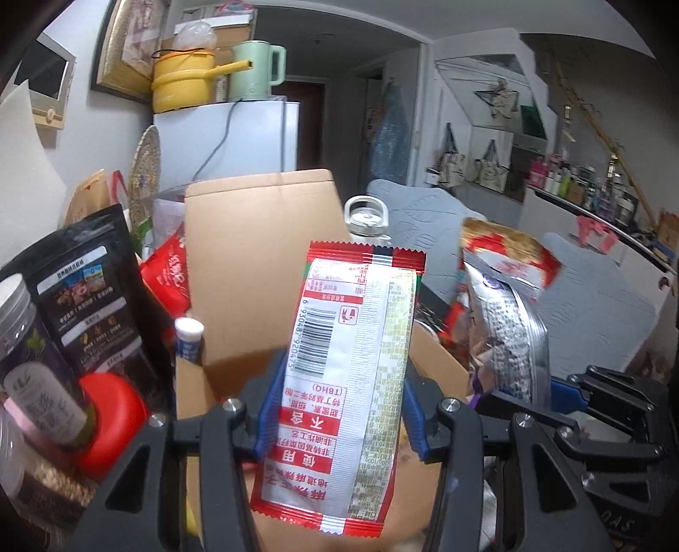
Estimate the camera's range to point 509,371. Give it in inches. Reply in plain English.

In camera coordinates, point 509,371 has a depth of 4.4in.

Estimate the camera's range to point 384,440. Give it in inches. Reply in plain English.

In camera coordinates, point 384,440 has a depth of 3.4in.

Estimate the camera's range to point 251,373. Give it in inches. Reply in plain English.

In camera coordinates, point 251,373 has a depth of 11.4in.

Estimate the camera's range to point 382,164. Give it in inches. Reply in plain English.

In camera coordinates, point 382,164 has a depth of 76.3in.

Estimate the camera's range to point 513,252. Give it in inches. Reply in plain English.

In camera coordinates, point 513,252 has a depth of 12.0in.

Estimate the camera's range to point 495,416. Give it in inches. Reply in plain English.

In camera coordinates, point 495,416 has a depth of 3.7in.

